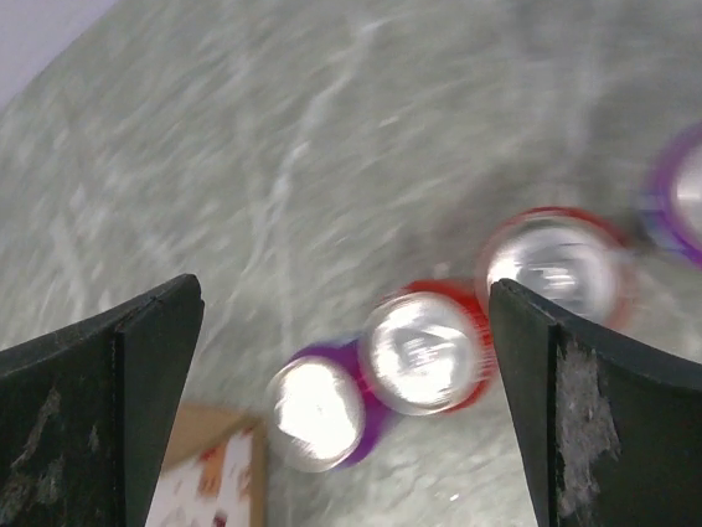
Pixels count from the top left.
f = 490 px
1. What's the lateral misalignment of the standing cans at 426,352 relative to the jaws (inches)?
It comes to 1.2 in right.
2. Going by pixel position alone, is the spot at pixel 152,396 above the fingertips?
No.
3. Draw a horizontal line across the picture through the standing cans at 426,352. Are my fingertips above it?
Yes.
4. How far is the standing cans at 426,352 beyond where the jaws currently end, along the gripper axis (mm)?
The standing cans at 426,352: 14 mm.
